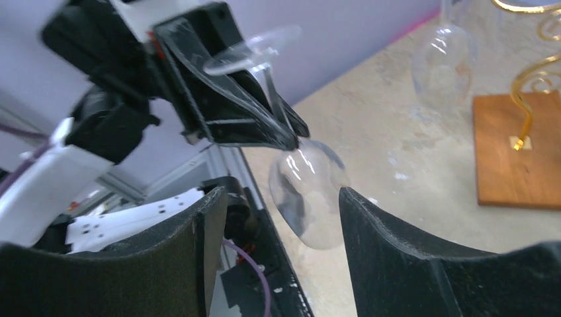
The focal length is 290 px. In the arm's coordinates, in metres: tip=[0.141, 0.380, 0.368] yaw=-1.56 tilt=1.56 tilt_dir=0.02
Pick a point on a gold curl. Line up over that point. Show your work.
Gold curl: at (532, 70)
Where the gripper would land: (380, 313)
Error right in the image ≈ 0.245 m
Error up in the image ≈ 0.217 m
Image right, in the arm's axes = (cos(yaw), sin(yaw)) = (cos(-1.56), sin(-1.56)) = (0.011, -1.000)
Image up, in the arm's axes = (-sin(yaw), cos(yaw)) = (1.000, 0.011)
Move = error right × image right + error up × image up = 0.245 × (0.011, -1.000) + 0.217 × (1.000, 0.011) = (0.220, -0.243) m
Target = tip + move = (0.141, 0.380) + (0.220, -0.243) = (0.361, 0.137) m
Distance to move = √(0.220² + (-0.243)²) = 0.328 m
Lined up already (within 0.02 m)? 0.328 ≥ 0.02, so no
